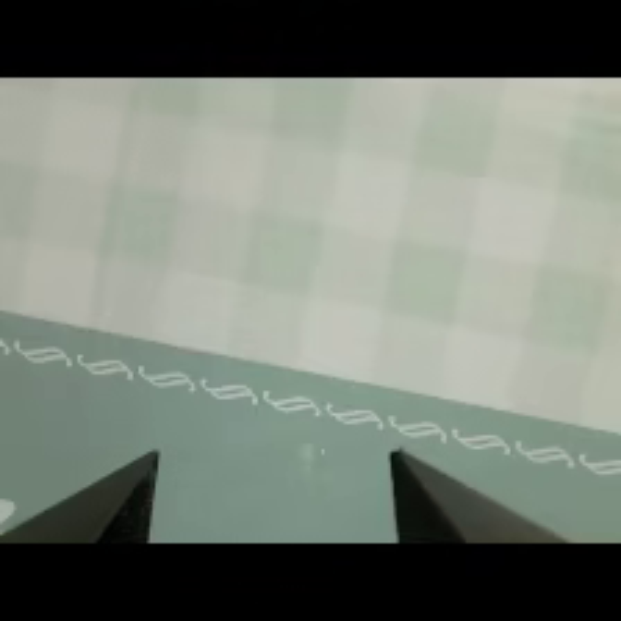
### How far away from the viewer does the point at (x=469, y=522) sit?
It's 0.143 m away.

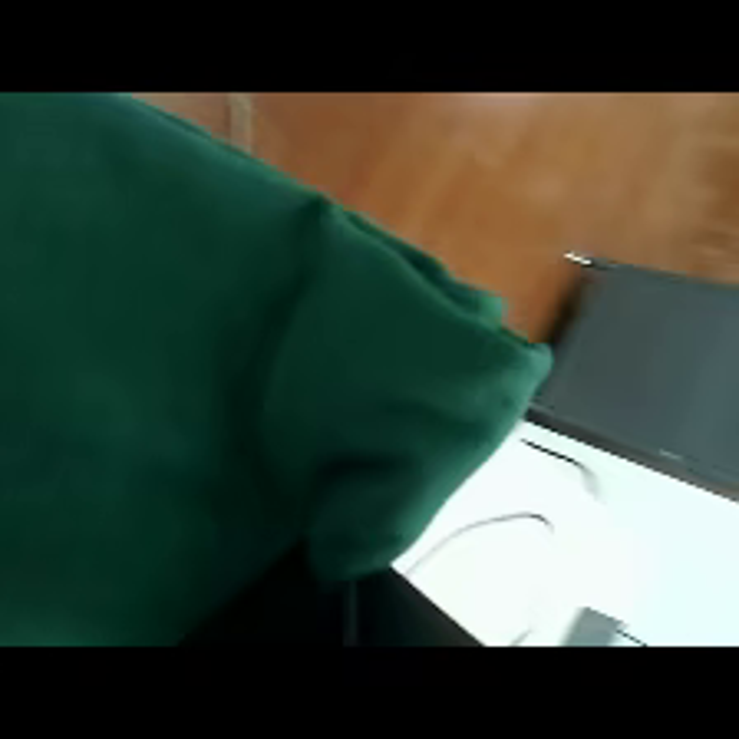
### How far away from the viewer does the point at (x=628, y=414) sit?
It's 0.777 m away.

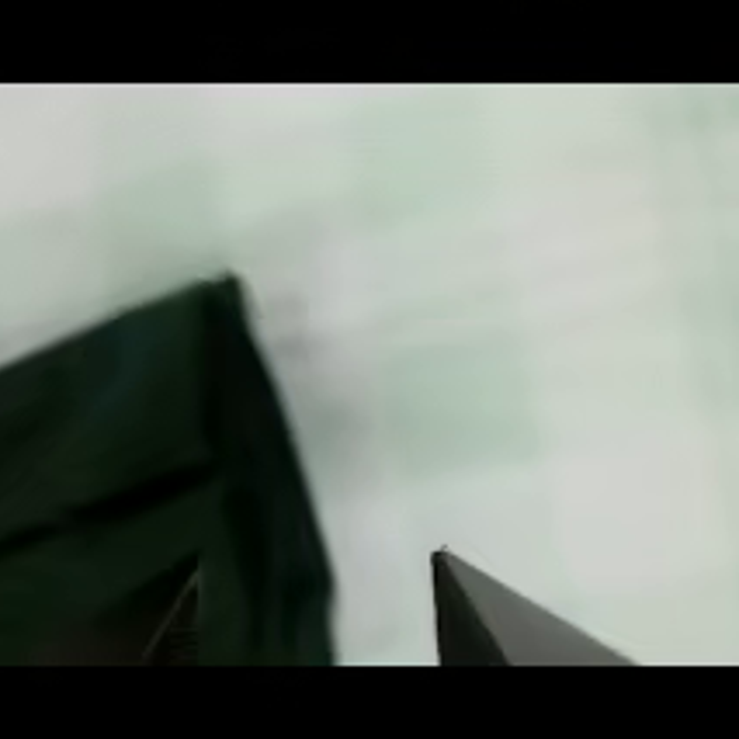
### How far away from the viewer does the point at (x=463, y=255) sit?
It's 0.233 m away.

